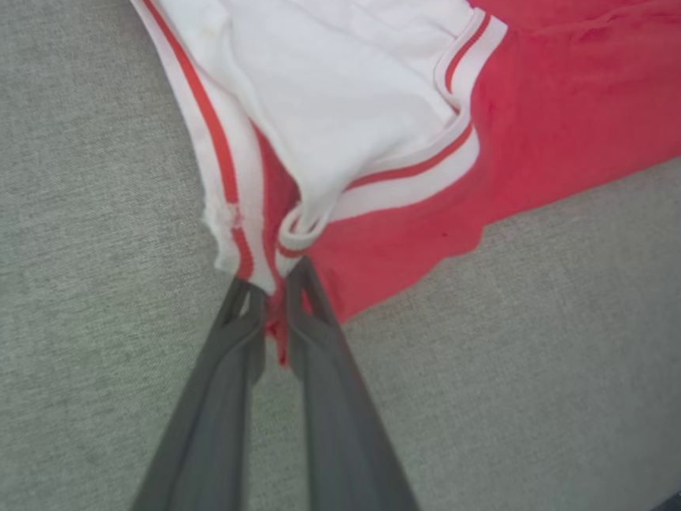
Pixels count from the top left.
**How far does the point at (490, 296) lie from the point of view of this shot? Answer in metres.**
0.163 m

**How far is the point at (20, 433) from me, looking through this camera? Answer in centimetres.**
11.7 cm

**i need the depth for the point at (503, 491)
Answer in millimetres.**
160 mm

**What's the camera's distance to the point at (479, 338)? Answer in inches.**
6.3 in

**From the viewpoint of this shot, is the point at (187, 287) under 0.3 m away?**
yes

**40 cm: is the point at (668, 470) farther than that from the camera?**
no

